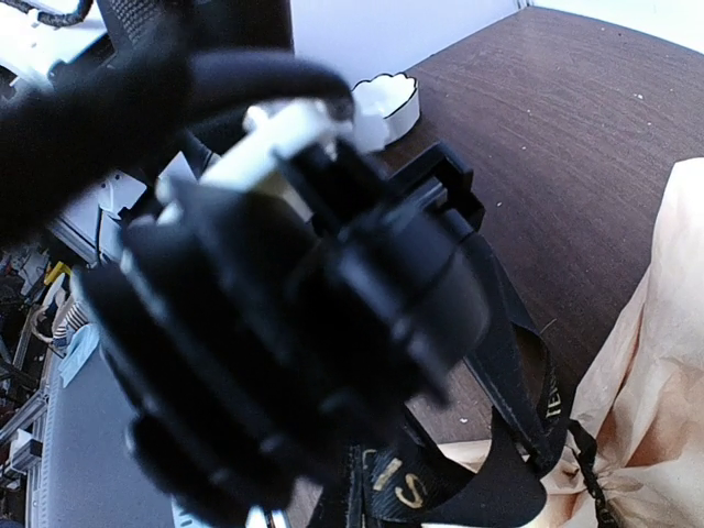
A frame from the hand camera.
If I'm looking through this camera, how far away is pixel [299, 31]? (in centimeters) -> 52.9 cm
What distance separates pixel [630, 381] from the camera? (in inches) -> 5.4 in
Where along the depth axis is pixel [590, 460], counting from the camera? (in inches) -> 5.5 in
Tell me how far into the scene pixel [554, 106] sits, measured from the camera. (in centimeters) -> 36.7 cm
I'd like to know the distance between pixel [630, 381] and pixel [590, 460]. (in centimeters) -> 4.3 cm
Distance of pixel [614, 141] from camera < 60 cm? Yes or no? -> yes
